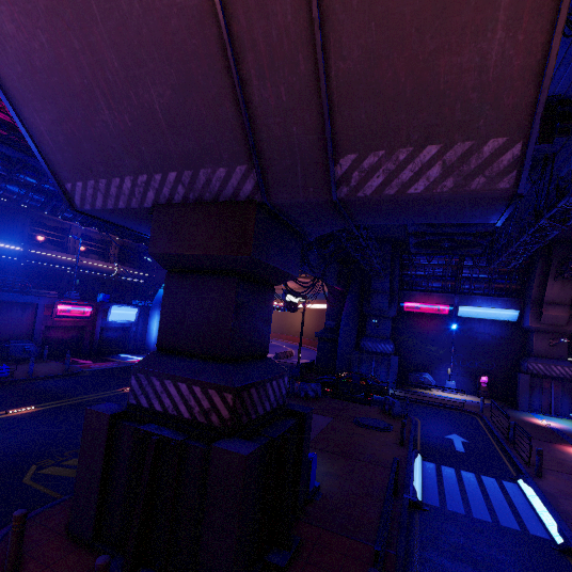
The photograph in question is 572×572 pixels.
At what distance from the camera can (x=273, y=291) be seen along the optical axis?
365 inches

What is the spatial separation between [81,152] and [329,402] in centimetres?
1910

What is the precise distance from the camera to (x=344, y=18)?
474 cm

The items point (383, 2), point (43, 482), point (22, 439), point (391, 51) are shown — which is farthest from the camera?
point (22, 439)

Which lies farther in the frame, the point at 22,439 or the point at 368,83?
the point at 22,439

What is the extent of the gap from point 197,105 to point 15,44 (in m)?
4.03

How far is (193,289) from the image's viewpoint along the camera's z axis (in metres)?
7.77

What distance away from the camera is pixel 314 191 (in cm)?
646

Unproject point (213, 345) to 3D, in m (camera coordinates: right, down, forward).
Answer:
(-1.59, 1.30, 7.40)

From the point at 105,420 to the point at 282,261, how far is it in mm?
5263

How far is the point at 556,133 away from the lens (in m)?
10.8

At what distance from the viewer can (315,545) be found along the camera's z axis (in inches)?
306

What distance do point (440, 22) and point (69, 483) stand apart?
13.0 meters

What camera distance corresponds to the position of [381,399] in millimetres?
25558

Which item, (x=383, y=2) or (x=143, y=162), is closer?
(x=383, y=2)

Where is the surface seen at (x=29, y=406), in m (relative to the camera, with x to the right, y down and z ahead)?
(-11.83, 5.53, 15.22)

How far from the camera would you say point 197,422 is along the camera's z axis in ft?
22.5

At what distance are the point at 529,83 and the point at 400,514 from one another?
1032 centimetres

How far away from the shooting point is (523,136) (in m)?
4.91

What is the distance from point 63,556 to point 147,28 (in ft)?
32.3

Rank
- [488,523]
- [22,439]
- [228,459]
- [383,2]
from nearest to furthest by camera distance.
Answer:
[383,2] < [228,459] < [488,523] < [22,439]

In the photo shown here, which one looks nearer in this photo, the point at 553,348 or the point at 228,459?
the point at 228,459

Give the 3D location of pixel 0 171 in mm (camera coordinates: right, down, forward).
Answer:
(-15525, -6223, 18104)
